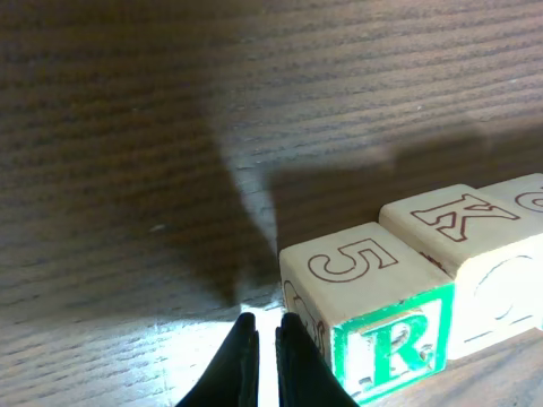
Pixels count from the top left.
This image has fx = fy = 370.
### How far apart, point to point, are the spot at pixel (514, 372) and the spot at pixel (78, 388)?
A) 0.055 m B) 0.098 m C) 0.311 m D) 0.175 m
D

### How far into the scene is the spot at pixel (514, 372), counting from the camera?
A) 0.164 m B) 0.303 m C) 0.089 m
A

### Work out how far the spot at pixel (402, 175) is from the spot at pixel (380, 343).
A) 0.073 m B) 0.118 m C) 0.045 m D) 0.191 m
C

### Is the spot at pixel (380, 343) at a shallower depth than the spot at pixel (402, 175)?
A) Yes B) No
A

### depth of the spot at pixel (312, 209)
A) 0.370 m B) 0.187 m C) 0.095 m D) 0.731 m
C

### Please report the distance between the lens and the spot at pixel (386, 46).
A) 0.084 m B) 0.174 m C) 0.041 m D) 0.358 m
A

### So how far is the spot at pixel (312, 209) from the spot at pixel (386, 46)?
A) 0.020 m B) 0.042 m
B

